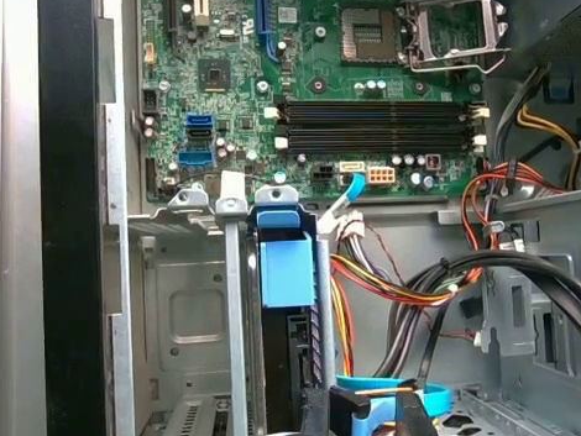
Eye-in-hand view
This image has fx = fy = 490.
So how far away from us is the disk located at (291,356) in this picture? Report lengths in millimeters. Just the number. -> 198
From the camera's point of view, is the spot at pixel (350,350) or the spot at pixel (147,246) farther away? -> spot at pixel (147,246)
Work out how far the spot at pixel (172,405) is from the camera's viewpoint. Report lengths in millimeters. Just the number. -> 336
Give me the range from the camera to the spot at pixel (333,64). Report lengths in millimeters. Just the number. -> 353
